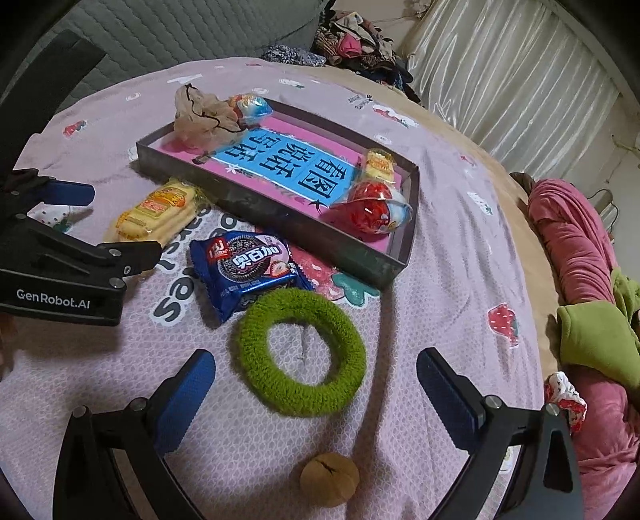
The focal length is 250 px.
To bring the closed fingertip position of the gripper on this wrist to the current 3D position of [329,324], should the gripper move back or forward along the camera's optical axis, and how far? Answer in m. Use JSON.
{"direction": "forward", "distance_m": 0.024}

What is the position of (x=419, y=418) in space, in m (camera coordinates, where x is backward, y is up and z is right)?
(-0.138, -0.094, 0.069)

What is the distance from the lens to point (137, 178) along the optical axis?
7.55 inches

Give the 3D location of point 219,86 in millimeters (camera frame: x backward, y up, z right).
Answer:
(-363, 404, -206)

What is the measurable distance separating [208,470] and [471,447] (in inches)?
4.73

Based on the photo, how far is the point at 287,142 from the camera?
29.5cm

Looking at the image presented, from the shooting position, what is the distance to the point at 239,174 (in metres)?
0.231

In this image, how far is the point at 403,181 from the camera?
324 mm

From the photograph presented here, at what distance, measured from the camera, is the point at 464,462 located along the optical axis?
0.122 meters

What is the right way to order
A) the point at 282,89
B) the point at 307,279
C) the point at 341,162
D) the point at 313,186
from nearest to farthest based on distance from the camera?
the point at 307,279, the point at 313,186, the point at 341,162, the point at 282,89

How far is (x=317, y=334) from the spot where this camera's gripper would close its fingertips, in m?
0.028

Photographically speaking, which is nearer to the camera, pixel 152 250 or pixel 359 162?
pixel 152 250

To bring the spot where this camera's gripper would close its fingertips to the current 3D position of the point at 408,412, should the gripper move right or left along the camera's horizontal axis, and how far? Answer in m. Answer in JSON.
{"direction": "right", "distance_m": 0.059}

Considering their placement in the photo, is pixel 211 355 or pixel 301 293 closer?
pixel 211 355

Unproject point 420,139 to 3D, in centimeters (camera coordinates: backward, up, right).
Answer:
(-49.3, 34.4, 25.1)

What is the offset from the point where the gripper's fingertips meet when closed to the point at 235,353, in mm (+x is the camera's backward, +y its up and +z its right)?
(-4, -6, -49)

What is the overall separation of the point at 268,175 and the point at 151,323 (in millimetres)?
188

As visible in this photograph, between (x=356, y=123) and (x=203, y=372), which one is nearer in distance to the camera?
(x=203, y=372)

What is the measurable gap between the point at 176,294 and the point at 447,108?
2.507 m

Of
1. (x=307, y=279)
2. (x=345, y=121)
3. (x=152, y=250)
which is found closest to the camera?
(x=152, y=250)

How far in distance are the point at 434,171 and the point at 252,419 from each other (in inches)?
17.88

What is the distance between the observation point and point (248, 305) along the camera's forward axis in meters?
0.146

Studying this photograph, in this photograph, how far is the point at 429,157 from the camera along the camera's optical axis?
0.414m

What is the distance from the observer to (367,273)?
7.99 inches

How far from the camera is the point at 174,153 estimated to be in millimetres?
222

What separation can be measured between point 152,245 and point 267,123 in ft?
0.967

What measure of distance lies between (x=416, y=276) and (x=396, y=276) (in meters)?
0.036
